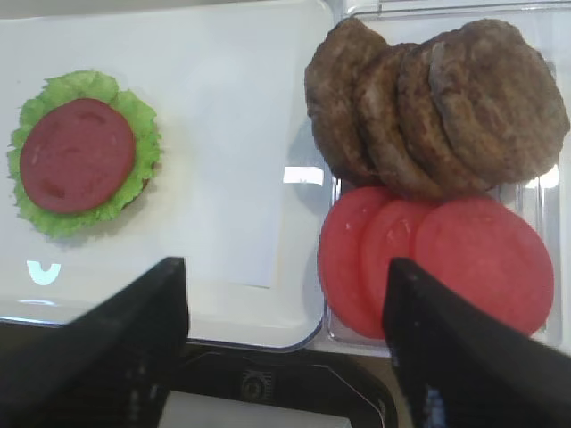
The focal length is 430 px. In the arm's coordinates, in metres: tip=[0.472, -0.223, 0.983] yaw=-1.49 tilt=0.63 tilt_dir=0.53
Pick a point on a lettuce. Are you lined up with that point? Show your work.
Lettuce: pixel (90, 84)
Spot straight below the gripper: (346, 286)
Gap right in the image ≈ -0.182 m
Gap up in the image ≈ 0.139 m
Image right, in the arm's axes = (cos(yaw), sin(yaw)) = (cos(-1.49), sin(-1.49)) = (0.081, -0.997)
Image up, in the arm's axes = (-sin(yaw), cos(yaw)) = (0.997, 0.081)
Move = gap right · image right + gap up · image up = -0.182 · (0.081, -0.997) + 0.139 · (0.997, 0.081) = (0.124, 0.193) m
Target = tip + move = (0.472, -0.223) + (0.124, 0.193) = (0.596, -0.030) m
Length of the move = √(0.124² + 0.193²) = 0.229 m
Lined up (within 0.02 m)? 0.229 ≥ 0.02, so no
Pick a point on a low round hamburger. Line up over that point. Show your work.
Low round hamburger: pixel (84, 156)
Spot straight below the gripper: (346, 286)
Gap right in the image ≈ -0.178 m
Gap up in the image ≈ 0.085 m
Image right, in the arm's axes = (cos(yaw), sin(yaw)) = (cos(-1.49), sin(-1.49)) = (0.081, -0.997)
Image up, in the arm's axes = (-sin(yaw), cos(yaw)) = (0.997, 0.081)
Move = gap right · image right + gap up · image up = -0.178 · (0.081, -0.997) + 0.085 · (0.997, 0.081) = (0.070, 0.184) m
Target = tip + move = (0.472, -0.223) + (0.070, 0.184) = (0.542, -0.039) m
Length of the move = √(0.070² + 0.184²) = 0.197 m
Lined up before moving (within 0.02 m)? 0.197 ≥ 0.02, so no
